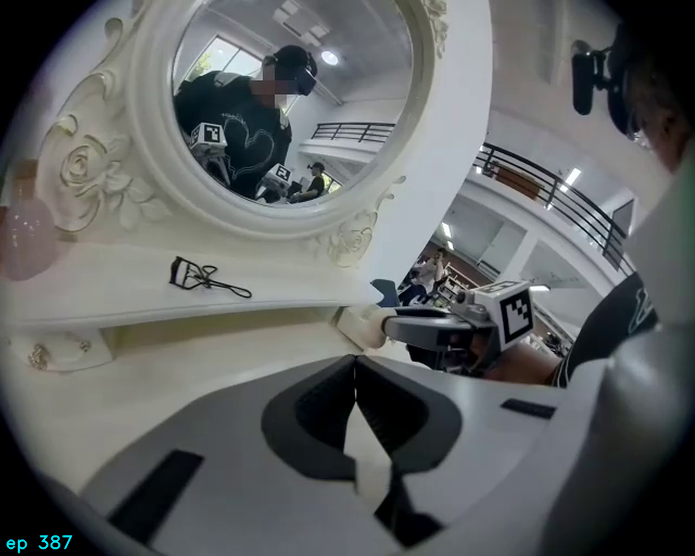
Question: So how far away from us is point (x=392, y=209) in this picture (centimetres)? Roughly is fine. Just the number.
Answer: 47

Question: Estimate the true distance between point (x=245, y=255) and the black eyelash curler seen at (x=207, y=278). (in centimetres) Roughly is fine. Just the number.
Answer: 11

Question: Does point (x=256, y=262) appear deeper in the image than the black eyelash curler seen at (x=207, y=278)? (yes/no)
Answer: Yes.

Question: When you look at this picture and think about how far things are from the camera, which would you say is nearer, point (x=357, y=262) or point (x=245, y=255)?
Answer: point (x=245, y=255)

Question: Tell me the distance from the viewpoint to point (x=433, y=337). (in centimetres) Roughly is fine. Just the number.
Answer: 17

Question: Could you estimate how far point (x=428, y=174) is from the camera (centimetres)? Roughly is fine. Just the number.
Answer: 50

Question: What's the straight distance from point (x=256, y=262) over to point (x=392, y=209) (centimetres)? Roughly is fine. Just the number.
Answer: 40

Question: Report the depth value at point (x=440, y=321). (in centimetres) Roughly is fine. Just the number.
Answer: 18

